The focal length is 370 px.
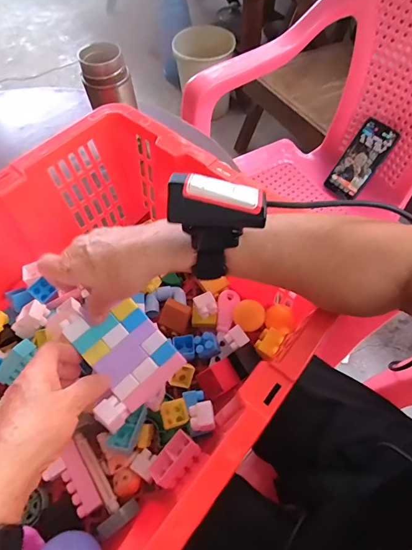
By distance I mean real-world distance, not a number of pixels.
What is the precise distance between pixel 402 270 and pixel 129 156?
1.125ft

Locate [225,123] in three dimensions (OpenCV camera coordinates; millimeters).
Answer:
(80, -601, 1457)

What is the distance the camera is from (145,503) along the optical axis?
0.376 meters

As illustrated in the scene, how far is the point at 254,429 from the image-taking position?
10.46 inches

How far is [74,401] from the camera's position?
0.976 feet

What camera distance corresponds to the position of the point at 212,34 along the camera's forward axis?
1.151 m

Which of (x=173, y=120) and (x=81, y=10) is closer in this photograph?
(x=173, y=120)

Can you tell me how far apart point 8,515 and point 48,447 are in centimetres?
4.1

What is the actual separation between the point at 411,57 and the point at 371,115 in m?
0.116

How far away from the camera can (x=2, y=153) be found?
647 mm

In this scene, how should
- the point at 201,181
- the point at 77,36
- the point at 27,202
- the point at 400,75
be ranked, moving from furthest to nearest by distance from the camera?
the point at 77,36 → the point at 400,75 → the point at 27,202 → the point at 201,181

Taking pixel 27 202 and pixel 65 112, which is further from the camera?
pixel 65 112

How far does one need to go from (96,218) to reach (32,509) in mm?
326

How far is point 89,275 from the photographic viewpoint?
31.5 cm

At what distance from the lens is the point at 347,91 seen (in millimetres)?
734

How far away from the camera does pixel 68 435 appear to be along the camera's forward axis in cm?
27.8

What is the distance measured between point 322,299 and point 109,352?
21.0 cm

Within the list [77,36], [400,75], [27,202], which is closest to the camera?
[27,202]

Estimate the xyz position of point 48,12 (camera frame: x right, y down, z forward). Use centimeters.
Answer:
(-73.1, -122.6, 174.2)

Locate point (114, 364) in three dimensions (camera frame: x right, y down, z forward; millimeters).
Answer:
(-89, 87, 369)

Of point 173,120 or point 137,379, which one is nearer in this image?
point 137,379

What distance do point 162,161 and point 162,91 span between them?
137.8 cm

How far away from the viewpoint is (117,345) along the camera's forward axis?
0.373m
